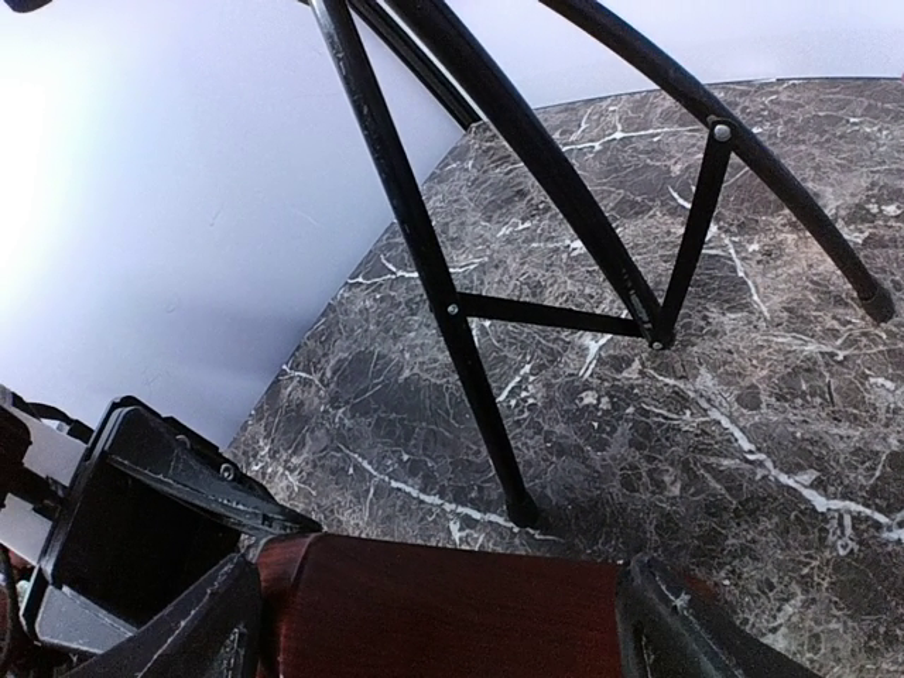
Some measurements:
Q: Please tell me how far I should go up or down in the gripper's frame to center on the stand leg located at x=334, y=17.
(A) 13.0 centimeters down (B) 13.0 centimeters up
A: B
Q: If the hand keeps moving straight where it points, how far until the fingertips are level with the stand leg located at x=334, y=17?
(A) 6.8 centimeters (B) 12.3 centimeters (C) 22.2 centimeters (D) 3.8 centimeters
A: B
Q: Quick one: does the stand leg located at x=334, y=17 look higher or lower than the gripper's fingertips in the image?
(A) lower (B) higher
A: B
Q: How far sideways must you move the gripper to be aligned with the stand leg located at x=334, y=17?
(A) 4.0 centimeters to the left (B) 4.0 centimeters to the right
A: A
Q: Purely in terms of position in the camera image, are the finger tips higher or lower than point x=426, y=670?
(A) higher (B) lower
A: A
